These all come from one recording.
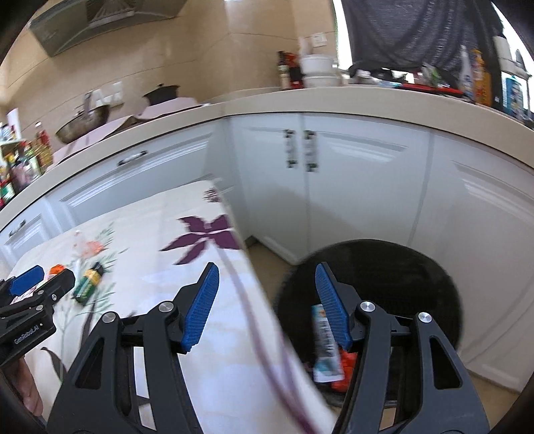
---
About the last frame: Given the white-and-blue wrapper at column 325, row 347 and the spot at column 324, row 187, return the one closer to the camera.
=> The white-and-blue wrapper at column 325, row 347
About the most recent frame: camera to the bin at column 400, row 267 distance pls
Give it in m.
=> Around 0.295 metres
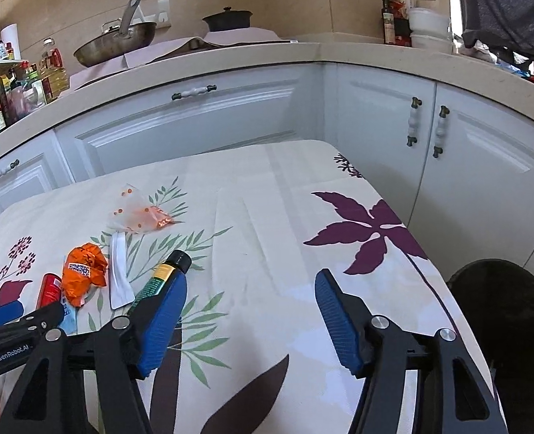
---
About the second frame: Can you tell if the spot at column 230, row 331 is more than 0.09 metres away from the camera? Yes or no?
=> Yes
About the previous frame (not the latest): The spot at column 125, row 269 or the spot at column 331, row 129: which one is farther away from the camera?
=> The spot at column 331, row 129
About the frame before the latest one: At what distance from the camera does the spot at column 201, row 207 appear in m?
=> Around 0.348 metres
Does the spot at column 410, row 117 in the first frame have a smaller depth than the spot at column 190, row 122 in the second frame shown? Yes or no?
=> Yes
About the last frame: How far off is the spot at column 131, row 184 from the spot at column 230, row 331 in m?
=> Around 0.293 metres
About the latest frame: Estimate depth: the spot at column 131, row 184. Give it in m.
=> Around 0.341 metres
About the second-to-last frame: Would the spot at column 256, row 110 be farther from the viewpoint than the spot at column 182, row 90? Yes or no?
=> No
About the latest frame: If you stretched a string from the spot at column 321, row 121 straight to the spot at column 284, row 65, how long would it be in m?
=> Around 0.245 metres
